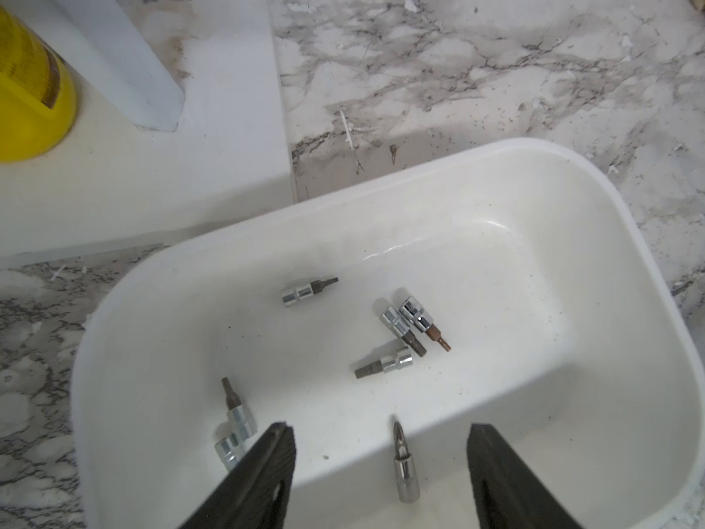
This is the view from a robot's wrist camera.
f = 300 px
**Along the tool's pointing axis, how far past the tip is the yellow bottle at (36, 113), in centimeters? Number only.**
10.7

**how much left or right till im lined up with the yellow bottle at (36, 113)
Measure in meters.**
0.176 left

